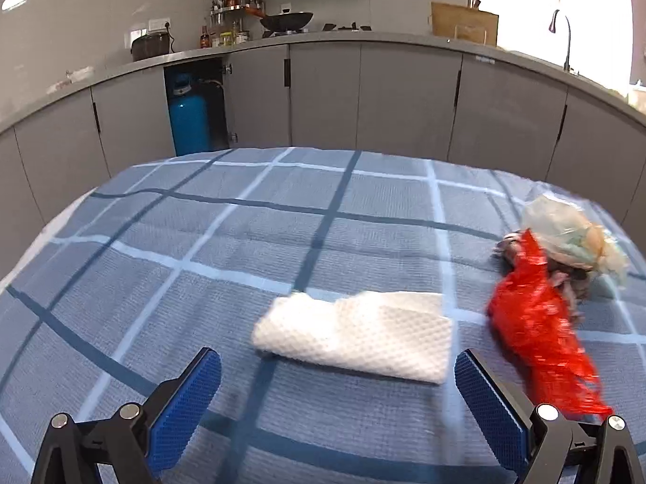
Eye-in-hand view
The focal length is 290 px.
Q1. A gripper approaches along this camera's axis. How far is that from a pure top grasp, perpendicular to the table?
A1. about 53°

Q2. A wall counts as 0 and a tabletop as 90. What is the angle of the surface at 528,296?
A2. about 57°

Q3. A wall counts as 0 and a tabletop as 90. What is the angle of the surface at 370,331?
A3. about 78°

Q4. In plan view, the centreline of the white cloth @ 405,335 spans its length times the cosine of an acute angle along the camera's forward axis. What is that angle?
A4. about 77°

